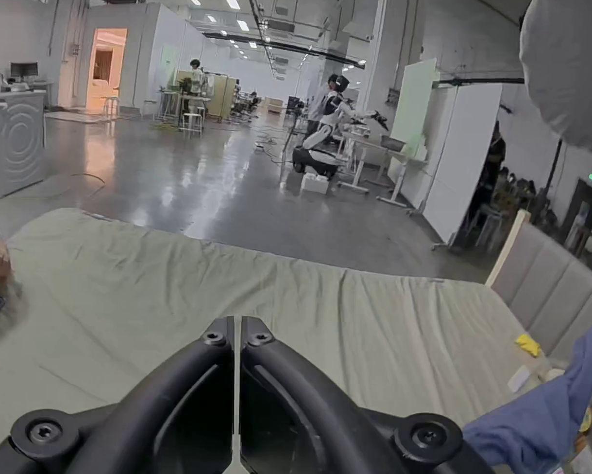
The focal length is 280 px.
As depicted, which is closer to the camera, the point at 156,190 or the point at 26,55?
the point at 156,190

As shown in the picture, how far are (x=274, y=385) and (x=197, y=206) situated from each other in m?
2.432

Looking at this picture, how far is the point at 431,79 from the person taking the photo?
310.5cm

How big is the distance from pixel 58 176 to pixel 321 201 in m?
2.923

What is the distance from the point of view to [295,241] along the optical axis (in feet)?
7.279

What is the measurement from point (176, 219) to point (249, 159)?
2441 mm

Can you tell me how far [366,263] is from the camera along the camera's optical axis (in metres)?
2.171

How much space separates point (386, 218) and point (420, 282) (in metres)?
2.318

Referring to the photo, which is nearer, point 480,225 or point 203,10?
point 480,225

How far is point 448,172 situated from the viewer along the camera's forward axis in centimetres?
295.0

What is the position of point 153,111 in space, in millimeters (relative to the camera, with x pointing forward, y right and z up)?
(5533, -3356, 3009)

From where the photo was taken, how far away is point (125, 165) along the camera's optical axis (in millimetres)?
2733

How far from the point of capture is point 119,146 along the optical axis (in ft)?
10.737

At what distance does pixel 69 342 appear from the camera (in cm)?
42.3

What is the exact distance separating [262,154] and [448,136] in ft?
9.743

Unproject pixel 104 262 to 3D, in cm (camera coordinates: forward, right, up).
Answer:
(67.4, -55.1, -9.2)

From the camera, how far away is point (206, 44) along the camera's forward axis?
554.7 centimetres

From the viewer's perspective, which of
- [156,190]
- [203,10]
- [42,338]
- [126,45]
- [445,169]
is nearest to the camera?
[42,338]

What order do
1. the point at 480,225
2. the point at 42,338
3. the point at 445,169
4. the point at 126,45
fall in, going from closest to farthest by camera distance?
the point at 42,338, the point at 445,169, the point at 480,225, the point at 126,45

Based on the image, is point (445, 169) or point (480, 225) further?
point (480, 225)

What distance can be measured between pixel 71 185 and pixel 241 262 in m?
2.185

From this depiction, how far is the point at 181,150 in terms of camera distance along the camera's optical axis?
377.2cm

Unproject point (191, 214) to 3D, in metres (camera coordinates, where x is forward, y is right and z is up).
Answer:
(2.167, -0.859, 0.176)
